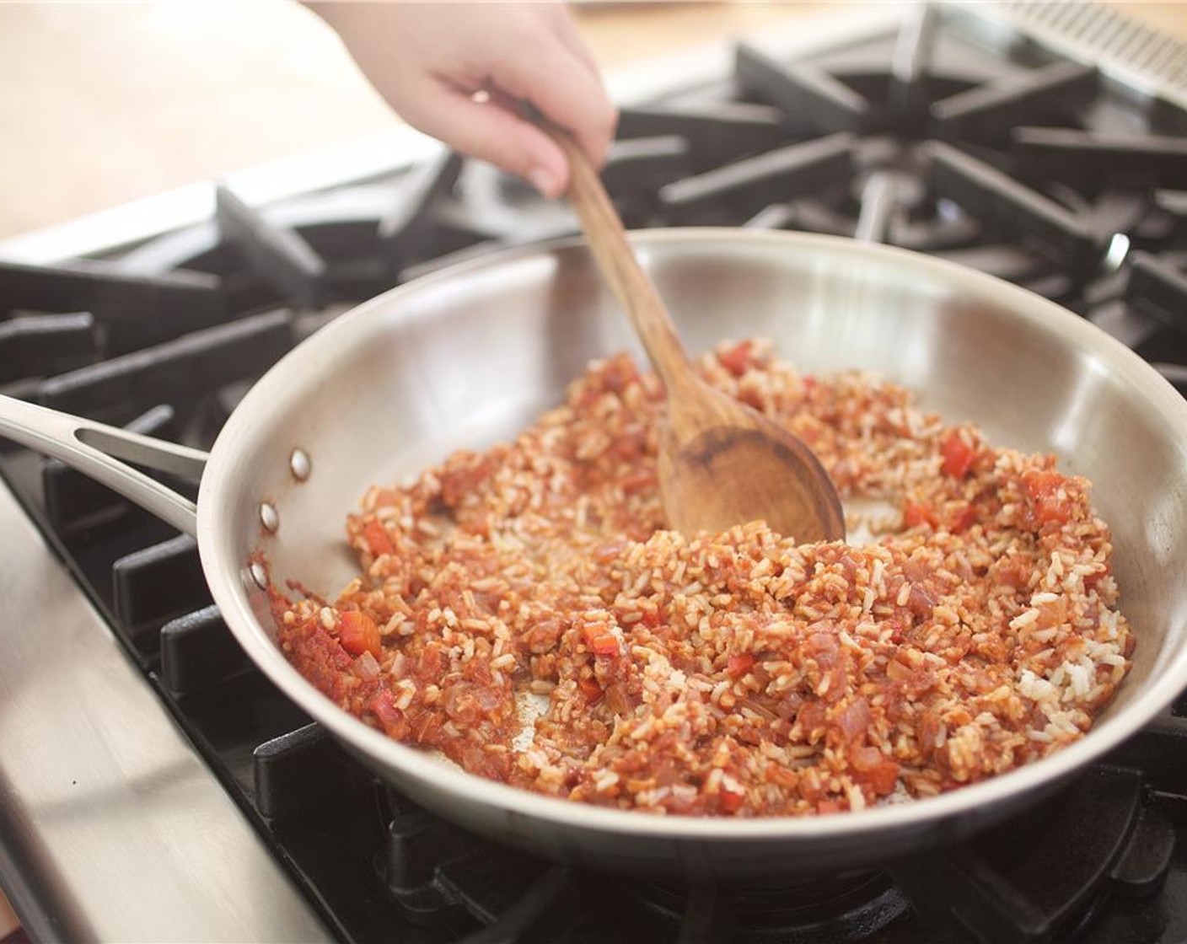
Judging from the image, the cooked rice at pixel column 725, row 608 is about 24.3 cm long.
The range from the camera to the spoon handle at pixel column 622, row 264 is 62.7 cm.
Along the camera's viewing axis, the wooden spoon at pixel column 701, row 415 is 60.9 cm out.
